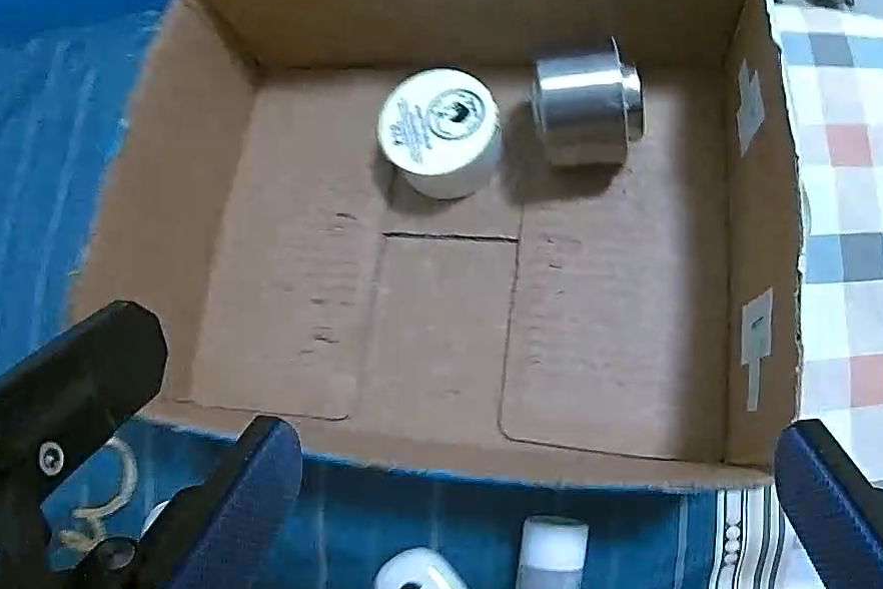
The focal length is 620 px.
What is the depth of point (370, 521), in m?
0.309
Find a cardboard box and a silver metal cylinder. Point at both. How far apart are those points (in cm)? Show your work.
Cardboard box: at (560, 324), depth ≈ 33.2 cm
Silver metal cylinder: at (588, 106), depth ≈ 30.6 cm
Gap across the image ≈ 11.3 cm
Depth gap = 33.2 − 30.6 = 2.6 cm
Straight-line distance = √(gap across the image² + depth gap²) = √(11.3² + 2.6²) = 11.6 cm
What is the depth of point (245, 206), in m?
0.371
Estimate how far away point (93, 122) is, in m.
0.400
